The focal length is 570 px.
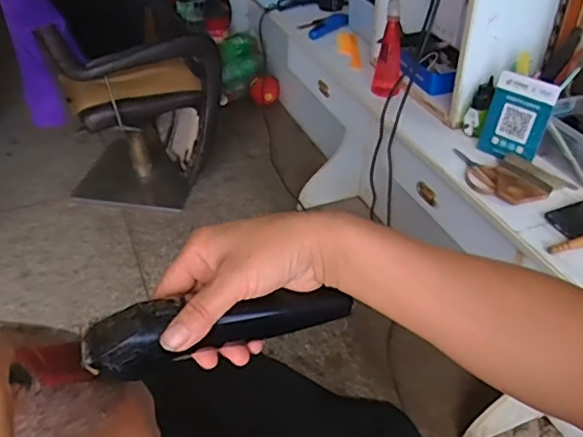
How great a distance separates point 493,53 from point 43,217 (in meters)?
1.734

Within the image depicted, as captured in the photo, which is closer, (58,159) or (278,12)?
(278,12)

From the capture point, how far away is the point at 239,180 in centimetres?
241.7

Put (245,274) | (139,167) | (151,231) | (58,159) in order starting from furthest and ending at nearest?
(58,159) → (139,167) → (151,231) → (245,274)

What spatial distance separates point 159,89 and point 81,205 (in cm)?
61.2

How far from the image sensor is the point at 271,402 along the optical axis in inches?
32.36

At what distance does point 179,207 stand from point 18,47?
0.805 meters

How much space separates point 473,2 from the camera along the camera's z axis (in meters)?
1.145

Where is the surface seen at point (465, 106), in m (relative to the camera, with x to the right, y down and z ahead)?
(0.373, -0.240, 1.214)

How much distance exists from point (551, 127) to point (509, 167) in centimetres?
11.9

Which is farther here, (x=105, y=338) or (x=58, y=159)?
(x=58, y=159)

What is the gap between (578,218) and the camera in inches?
42.78

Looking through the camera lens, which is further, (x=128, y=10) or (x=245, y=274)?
(x=128, y=10)

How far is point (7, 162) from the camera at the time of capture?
2565 mm

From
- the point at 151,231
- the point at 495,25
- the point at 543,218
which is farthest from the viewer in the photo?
the point at 151,231

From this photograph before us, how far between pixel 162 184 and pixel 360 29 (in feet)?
3.449

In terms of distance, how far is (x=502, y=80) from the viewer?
1126mm

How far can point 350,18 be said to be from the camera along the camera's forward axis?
1.664 m

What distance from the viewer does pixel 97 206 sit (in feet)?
7.307

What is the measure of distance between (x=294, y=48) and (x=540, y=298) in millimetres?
1472

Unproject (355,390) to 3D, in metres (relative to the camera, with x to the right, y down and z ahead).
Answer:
(0.181, 0.482, 1.610)

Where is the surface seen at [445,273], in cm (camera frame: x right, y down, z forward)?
(9.3, 3.3, 34.7)

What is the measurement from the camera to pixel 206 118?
2.029 m
